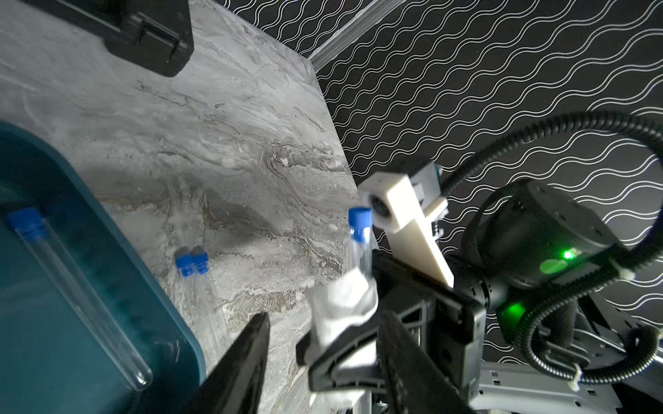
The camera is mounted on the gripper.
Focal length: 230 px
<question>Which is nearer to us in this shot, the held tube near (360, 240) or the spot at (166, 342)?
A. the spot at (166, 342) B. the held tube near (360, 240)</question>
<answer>B.</answer>
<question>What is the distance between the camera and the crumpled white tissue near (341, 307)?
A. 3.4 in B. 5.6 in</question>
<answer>B.</answer>
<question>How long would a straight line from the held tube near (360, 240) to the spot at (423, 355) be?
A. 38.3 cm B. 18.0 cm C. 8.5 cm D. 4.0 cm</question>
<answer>C.</answer>
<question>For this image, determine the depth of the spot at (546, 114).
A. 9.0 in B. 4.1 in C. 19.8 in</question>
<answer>C.</answer>
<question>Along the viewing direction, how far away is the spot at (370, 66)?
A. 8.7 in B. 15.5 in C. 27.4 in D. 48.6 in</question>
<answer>C.</answer>
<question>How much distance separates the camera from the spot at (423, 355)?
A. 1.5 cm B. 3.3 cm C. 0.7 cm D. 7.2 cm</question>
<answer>D.</answer>
